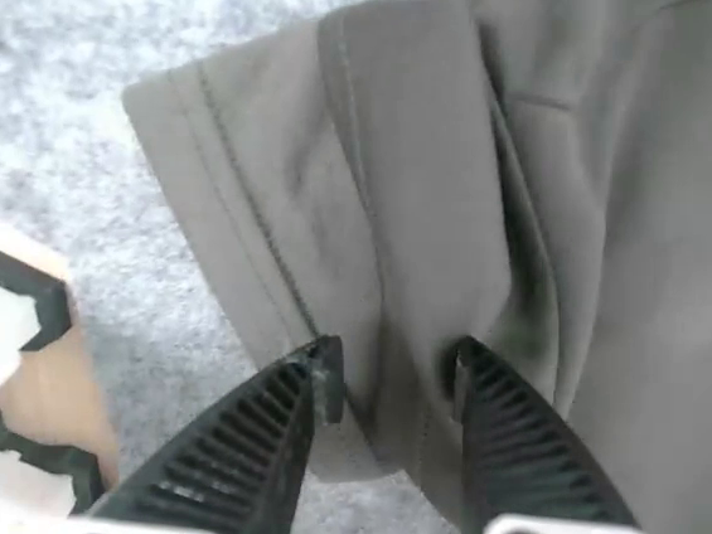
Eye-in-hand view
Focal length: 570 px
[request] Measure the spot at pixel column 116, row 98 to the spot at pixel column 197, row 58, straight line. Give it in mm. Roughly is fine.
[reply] 20 millimetres.
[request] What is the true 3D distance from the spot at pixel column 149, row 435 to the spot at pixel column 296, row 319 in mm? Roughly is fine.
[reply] 55 millimetres.
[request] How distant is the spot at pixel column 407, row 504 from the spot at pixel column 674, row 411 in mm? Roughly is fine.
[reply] 81 millimetres.
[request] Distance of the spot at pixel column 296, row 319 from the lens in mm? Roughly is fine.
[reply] 149 millimetres.
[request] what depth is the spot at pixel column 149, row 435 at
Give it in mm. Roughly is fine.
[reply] 161 millimetres.
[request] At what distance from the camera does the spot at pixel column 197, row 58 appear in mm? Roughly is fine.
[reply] 127 millimetres.
